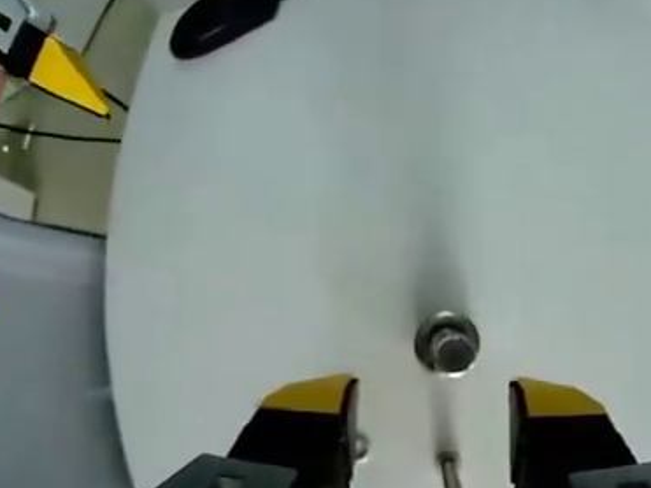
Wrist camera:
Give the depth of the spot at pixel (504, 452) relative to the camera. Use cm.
18.5 cm.
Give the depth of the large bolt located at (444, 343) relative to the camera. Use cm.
14.5 cm.
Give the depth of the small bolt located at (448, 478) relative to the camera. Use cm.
16.5 cm.
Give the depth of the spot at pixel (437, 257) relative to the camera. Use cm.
21.7 cm.
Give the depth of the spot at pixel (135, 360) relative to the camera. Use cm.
25.9 cm.
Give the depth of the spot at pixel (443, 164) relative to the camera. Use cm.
22.6 cm.
